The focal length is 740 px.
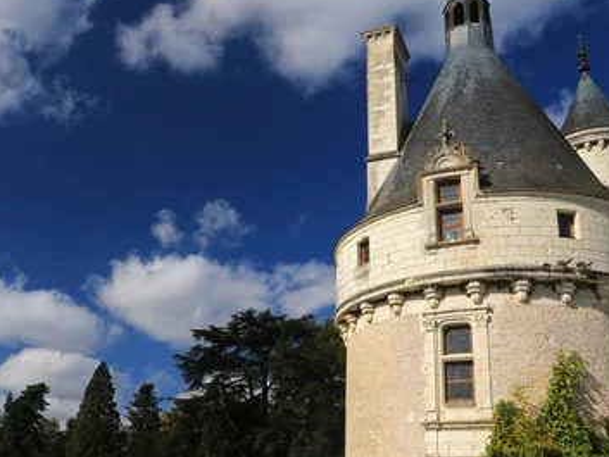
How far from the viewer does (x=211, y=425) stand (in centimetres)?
4008

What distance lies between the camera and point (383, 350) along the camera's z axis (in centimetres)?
1402

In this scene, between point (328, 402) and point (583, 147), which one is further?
point (328, 402)

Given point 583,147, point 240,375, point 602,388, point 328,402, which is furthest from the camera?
point 240,375

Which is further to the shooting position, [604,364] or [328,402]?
[328,402]

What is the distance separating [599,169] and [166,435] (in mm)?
32234

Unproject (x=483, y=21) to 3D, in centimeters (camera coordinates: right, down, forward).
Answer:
(426, -494, 1844)

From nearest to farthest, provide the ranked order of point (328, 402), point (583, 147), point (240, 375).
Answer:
point (583, 147), point (328, 402), point (240, 375)

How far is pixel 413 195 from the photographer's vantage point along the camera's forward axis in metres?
14.8

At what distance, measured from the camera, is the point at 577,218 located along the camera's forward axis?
45.7 feet

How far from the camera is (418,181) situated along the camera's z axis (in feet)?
47.9

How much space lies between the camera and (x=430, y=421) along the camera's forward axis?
12940 millimetres

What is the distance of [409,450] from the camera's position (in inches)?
515

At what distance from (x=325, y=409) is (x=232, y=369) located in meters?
9.84

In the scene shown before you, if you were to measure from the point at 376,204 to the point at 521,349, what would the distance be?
4.62m

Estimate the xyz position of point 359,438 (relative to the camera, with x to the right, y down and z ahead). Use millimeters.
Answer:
(1050, 4030, 14092)

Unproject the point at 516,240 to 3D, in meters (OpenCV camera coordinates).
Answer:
(3.75, 0.23, 13.54)

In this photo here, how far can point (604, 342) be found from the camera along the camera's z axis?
13.3 m

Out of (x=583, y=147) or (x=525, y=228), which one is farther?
(x=583, y=147)

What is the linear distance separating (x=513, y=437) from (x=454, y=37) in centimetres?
1025

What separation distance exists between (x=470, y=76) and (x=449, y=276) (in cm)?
567

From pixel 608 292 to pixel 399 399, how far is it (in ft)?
13.5

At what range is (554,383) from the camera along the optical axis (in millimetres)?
12455
